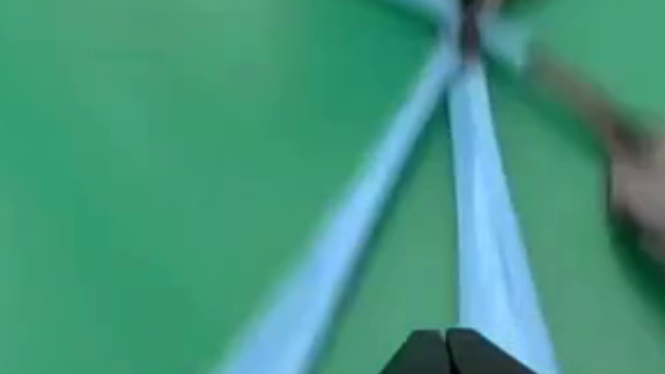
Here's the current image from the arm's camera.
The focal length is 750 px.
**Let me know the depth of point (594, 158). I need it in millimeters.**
Close to 157 mm.

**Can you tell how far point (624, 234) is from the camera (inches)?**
It's about 5.6 in away.

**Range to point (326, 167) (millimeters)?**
Estimated at 174 mm.

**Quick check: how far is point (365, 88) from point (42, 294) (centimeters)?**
It comes to 9.0 cm.

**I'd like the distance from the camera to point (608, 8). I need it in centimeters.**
The depth is 17.9 cm.

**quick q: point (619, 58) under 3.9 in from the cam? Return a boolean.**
false

